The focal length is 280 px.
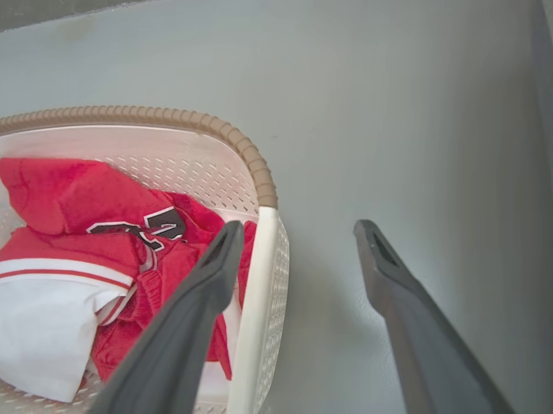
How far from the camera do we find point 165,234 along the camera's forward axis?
26.5cm

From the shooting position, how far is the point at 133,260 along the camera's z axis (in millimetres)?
239

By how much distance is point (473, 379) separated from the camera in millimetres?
51

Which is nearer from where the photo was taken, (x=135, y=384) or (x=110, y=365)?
(x=135, y=384)

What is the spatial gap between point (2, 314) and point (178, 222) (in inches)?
5.86

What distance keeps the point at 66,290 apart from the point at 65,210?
6.3cm

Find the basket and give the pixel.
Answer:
(121,112)

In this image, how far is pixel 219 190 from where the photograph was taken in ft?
0.82

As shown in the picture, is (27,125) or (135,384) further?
(27,125)

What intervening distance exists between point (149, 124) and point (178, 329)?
165mm

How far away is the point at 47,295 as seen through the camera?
0.22 m

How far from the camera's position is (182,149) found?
21.3cm

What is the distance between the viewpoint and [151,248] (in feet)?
0.85

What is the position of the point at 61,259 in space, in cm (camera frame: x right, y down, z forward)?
(-16.9, 4.1, 22.5)

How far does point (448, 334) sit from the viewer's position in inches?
2.36

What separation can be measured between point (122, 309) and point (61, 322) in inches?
1.69

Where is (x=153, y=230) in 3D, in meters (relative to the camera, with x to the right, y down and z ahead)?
(-0.112, 0.021, 0.261)
